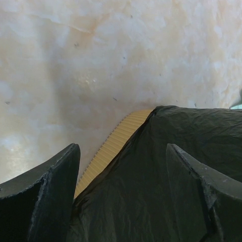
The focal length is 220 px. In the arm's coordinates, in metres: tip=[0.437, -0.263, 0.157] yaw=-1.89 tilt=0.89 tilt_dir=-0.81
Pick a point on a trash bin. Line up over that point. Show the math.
Trash bin: at (109, 152)
Spot straight below the gripper: (66, 126)
Offset right in the image ≈ 0.048 m
Offset up in the image ≈ -0.034 m
Image right, in the arm's axes = (cos(yaw), sin(yaw)) = (cos(-1.89), sin(-1.89)) = (-0.314, -0.949)
Image up, in the arm's axes = (-sin(yaw), cos(yaw)) = (0.949, -0.314)
Move = offset right * image right + offset up * image up = 0.048 * (-0.314, -0.949) + (-0.034) * (0.949, -0.314) = (-0.047, -0.035) m
Target = tip + move = (0.437, -0.263) + (-0.047, -0.035) = (0.390, -0.298) m
Length of the move = sqrt((-0.047)^2 + (-0.035)^2) = 0.059 m
Lined up before moving (within 0.02 m)? 0.059 >= 0.02, so no
